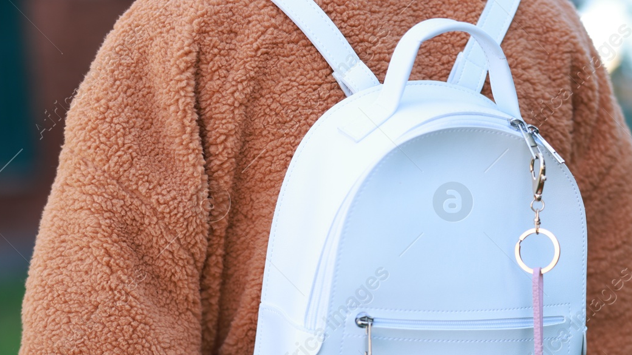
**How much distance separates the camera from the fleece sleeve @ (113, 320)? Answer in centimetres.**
approx. 101.2 centimetres

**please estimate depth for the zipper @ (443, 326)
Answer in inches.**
approx. 39.9 inches

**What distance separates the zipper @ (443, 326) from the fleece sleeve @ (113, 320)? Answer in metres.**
approx. 0.249 metres

